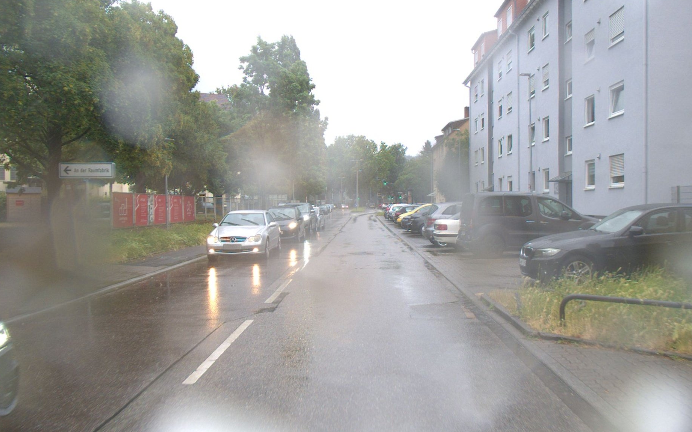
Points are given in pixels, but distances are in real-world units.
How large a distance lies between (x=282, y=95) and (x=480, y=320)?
3039cm

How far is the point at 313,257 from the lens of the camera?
659 inches

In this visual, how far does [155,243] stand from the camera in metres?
19.5

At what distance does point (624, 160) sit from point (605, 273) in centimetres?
1706

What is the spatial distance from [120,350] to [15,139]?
6.07 metres

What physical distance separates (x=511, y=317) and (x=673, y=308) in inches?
75.3

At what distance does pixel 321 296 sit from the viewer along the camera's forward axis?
9833 mm

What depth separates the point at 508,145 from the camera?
4285 centimetres

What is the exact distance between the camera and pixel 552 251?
10.5 m

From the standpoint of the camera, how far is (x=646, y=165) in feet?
71.0

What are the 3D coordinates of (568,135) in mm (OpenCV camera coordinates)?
(11509, -3955, 31212)

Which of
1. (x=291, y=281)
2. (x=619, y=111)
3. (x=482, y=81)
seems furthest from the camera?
(x=482, y=81)

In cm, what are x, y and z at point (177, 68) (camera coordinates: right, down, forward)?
(-722, -605, 2608)

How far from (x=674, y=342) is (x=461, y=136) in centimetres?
5877

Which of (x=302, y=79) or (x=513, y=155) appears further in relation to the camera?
(x=513, y=155)

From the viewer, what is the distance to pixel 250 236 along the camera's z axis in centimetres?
1704

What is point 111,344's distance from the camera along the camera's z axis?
16829 millimetres

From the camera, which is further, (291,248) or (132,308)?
(291,248)

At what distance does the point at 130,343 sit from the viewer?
1697 centimetres

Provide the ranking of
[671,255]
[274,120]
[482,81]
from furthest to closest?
[482,81], [274,120], [671,255]

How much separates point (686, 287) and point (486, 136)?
1744 inches

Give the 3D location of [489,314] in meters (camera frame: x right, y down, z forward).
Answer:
(1.99, 1.30, 8.38)

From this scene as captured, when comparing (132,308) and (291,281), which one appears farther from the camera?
(132,308)
